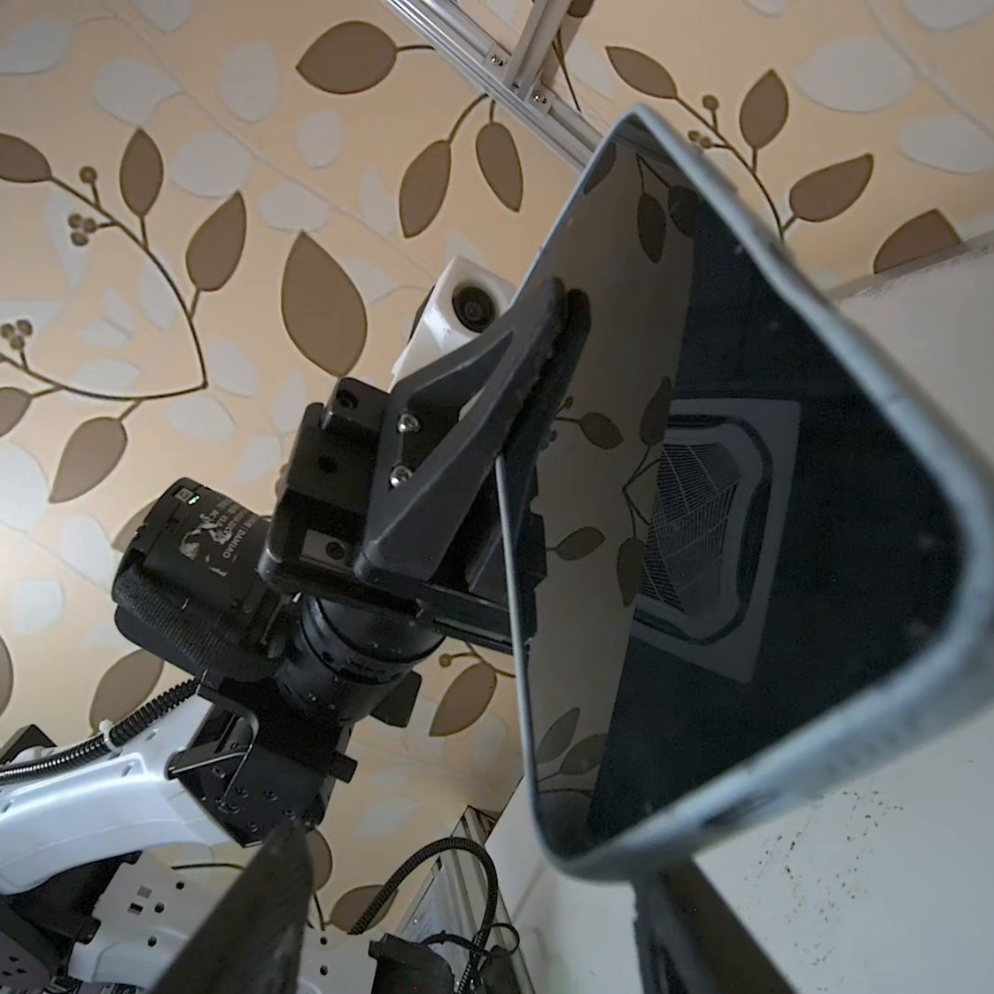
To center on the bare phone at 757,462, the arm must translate right.
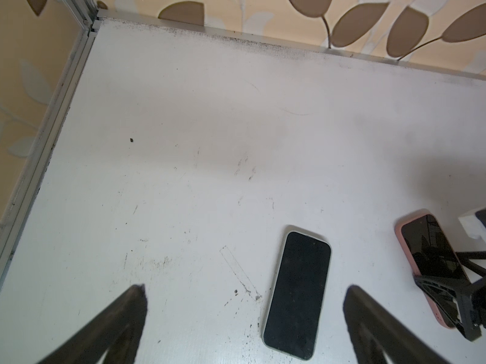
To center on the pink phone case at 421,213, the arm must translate right.
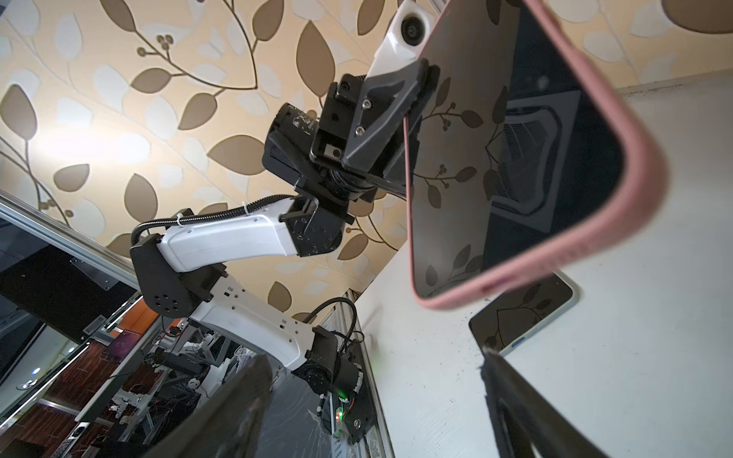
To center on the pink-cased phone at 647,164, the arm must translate right.
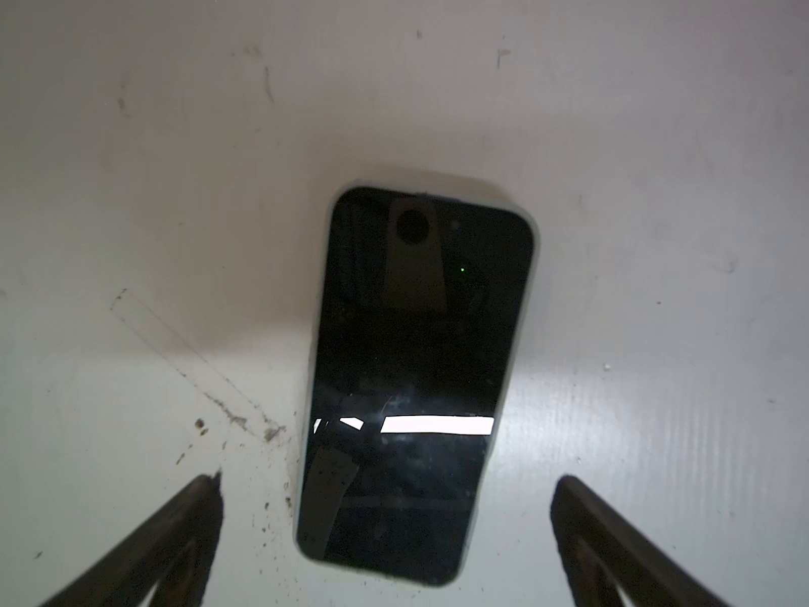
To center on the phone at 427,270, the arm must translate right.
